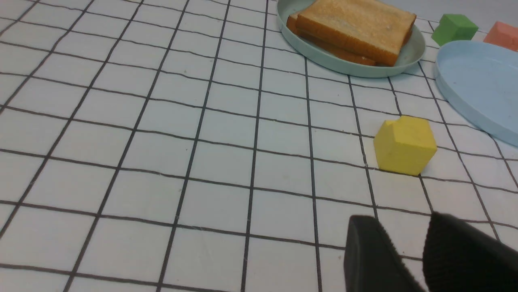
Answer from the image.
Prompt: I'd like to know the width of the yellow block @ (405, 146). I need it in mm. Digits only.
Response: 53

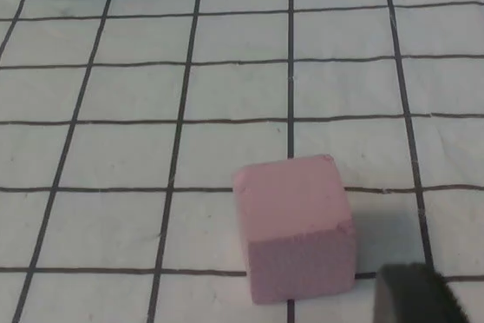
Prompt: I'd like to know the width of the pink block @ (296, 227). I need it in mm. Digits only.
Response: 35

